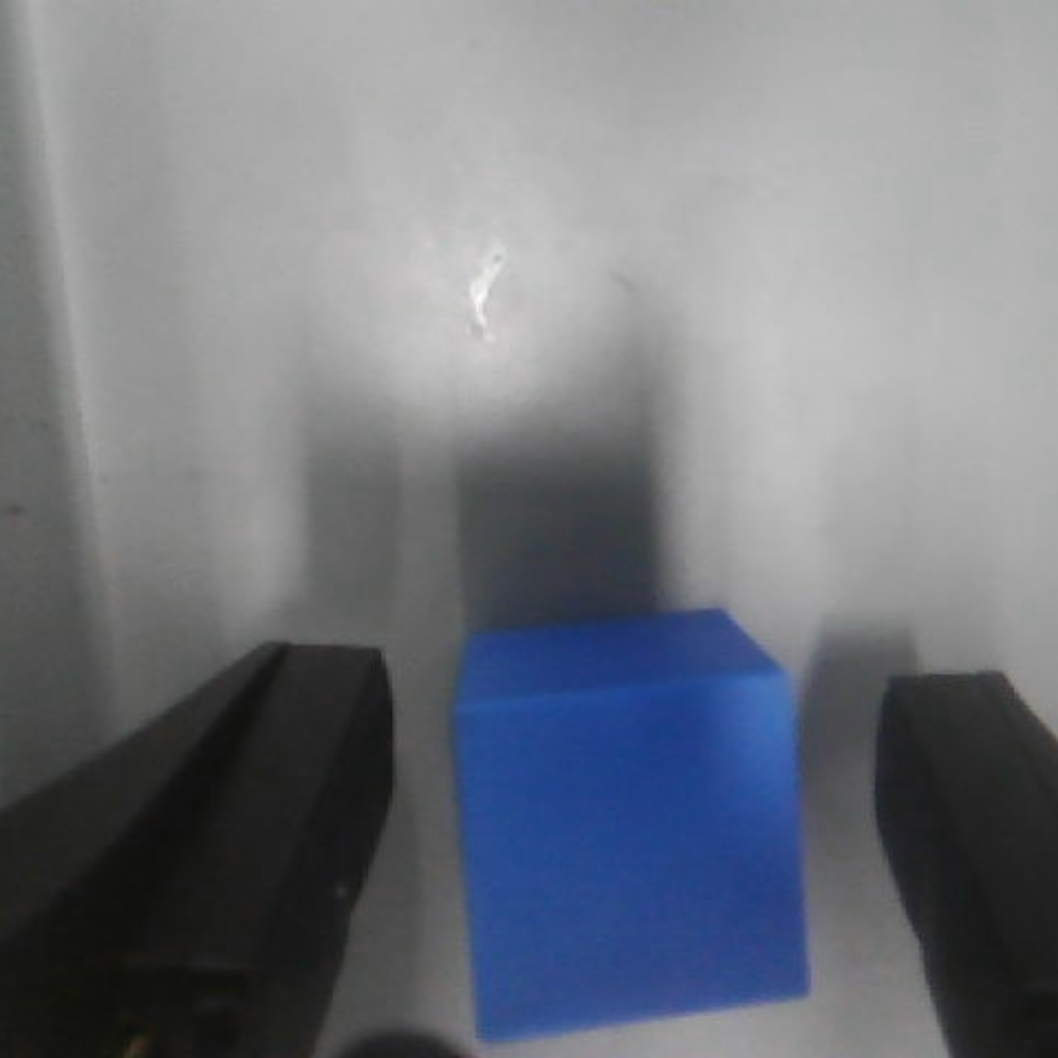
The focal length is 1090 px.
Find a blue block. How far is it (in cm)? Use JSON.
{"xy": [629, 748], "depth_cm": 11.1}
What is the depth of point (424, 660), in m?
0.136
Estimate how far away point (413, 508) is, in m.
0.135
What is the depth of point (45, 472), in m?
0.129
